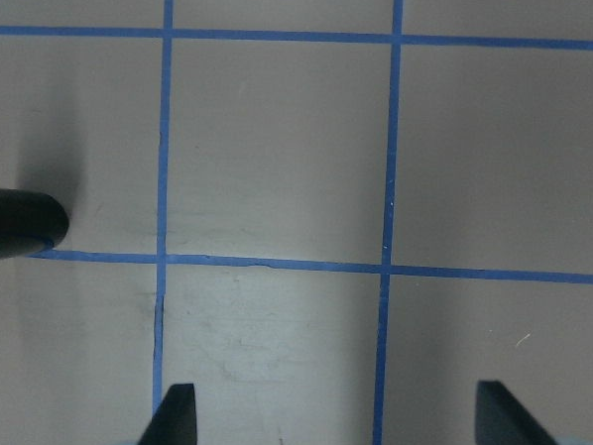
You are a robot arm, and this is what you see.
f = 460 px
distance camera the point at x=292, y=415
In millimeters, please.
Close to 494 millimeters.
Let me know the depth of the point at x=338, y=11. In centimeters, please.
47.7 centimeters, roughly.
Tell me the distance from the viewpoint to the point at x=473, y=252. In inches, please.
18.8 inches.
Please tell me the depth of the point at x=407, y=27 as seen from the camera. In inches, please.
Close to 18.7 inches.
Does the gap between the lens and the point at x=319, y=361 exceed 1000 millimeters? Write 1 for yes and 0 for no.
0
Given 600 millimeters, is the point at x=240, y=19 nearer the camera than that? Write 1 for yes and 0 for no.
1
